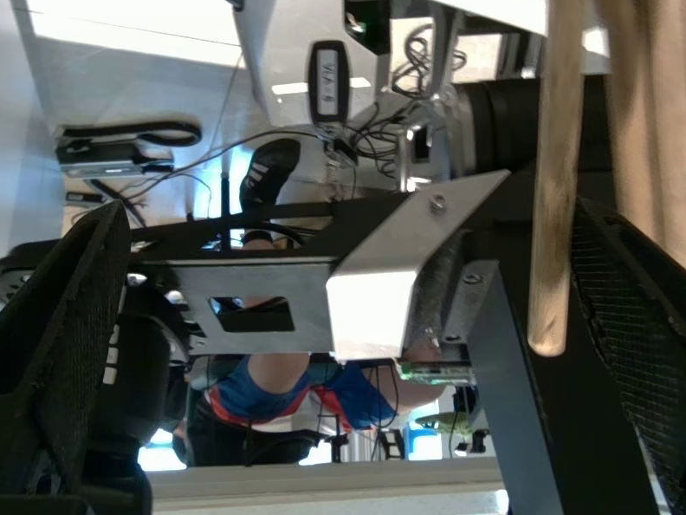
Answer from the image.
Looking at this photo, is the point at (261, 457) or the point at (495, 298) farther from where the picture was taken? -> The point at (261, 457)
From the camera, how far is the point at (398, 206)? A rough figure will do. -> 33 cm
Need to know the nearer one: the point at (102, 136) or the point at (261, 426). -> The point at (102, 136)
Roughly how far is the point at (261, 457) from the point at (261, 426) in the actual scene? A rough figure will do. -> 9 cm
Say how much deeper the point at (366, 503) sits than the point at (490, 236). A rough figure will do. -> 68 cm
